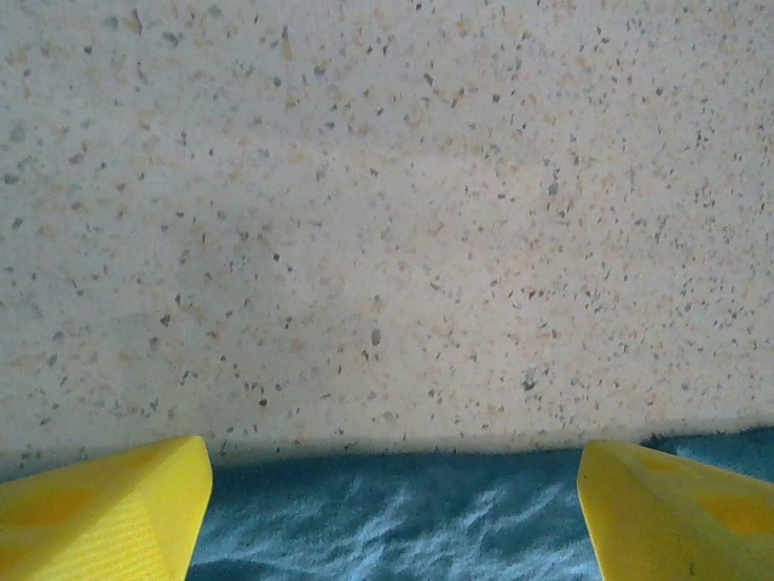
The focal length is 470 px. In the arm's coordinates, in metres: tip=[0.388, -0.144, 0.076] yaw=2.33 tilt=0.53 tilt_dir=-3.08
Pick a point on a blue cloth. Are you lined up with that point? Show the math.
Blue cloth: at (423, 517)
Where the gripper would land: (326, 383)
Gap right in the picture ≈ 0.030 m
Gap up in the picture ≈ -0.047 m
Picture right, in the arm's axes = (cos(yaw), sin(yaw)) = (cos(2.33), sin(2.33)) = (-0.688, 0.725)
Picture up, in the arm's axes = (-sin(yaw), cos(yaw)) = (-0.725, -0.688)
Move = gap right × picture right + gap up × picture up = 0.030 × (-0.688, 0.725) + (-0.047) × (-0.725, -0.688) = (0.013, 0.054) m
Goal = tip + move = (0.388, -0.144) + (0.013, 0.054) = (0.401, -0.090) m
Length of the move = √(0.013² + 0.054²) = 0.056 m
Lined up (within 0.02 m)? 0.056 ≥ 0.02, so no
